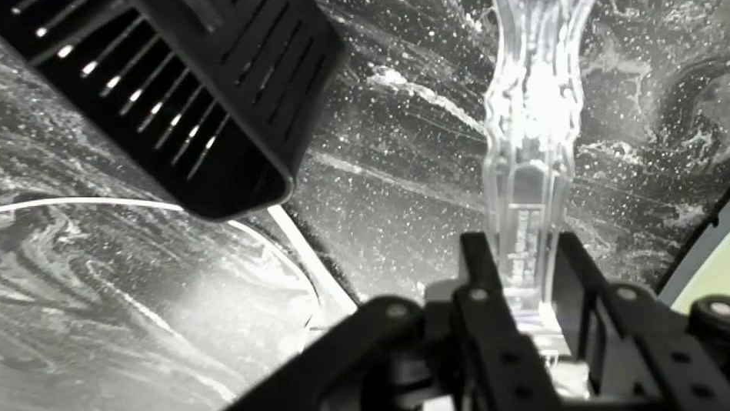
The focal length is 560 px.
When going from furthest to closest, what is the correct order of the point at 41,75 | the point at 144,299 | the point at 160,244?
the point at 144,299, the point at 160,244, the point at 41,75

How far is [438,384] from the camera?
0.399ft

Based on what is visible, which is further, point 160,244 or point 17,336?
point 17,336

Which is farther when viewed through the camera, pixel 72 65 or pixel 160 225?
pixel 160 225

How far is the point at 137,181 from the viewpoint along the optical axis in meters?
0.442

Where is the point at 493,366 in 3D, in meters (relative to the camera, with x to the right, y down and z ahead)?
(0.022, 0.027, 0.093)

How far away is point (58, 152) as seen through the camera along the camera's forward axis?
436 mm

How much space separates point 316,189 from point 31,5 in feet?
0.703

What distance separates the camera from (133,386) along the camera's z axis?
0.697 meters

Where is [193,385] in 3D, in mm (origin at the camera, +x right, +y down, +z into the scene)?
(-196, 207, 670)

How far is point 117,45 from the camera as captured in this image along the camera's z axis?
25.7 cm

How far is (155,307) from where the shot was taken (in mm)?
564

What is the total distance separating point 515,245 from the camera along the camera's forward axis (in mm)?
164

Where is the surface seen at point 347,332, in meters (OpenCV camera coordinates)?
(-0.003, 0.025, 0.113)

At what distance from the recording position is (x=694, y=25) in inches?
10.94

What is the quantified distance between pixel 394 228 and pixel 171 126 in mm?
198

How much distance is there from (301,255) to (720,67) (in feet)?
1.052

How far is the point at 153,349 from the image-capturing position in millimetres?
626

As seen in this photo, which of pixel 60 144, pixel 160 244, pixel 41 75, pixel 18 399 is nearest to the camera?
pixel 41 75

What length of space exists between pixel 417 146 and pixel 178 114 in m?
0.151

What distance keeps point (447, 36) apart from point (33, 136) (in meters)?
0.310

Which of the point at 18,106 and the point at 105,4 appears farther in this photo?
the point at 18,106

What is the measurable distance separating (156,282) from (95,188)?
4.53 inches
